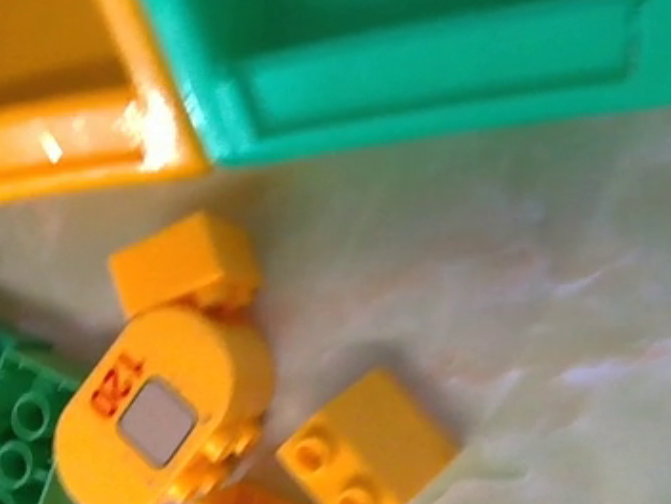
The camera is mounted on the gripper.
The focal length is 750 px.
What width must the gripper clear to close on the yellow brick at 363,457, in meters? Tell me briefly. Measured across, the yellow brick at 363,457 comes to 0.037 m.
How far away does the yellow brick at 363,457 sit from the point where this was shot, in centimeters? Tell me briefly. Seen from the camera, the yellow brick at 363,457 lies at a depth of 18.4 cm.
